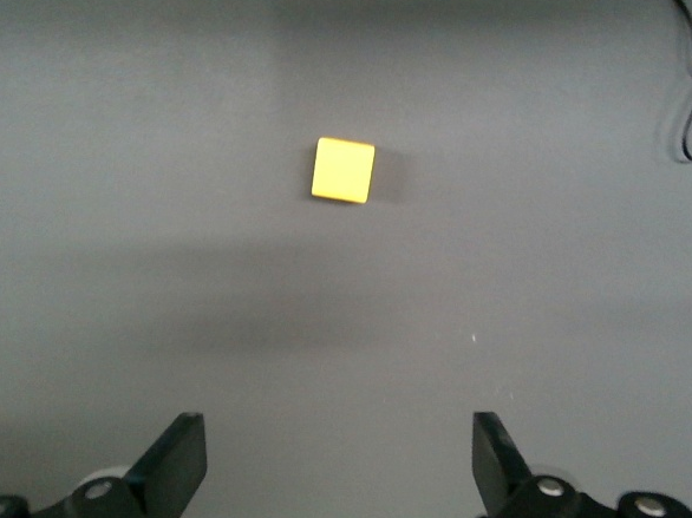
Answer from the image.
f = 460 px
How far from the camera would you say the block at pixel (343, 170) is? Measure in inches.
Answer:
about 16.2 inches
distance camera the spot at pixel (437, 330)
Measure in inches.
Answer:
about 19.6 inches
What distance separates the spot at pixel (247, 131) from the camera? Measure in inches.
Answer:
about 17.9 inches
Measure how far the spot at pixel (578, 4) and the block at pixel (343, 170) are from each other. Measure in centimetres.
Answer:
about 26.2 centimetres
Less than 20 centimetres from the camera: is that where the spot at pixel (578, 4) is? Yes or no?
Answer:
no
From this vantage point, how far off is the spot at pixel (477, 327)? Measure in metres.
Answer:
about 0.493 metres
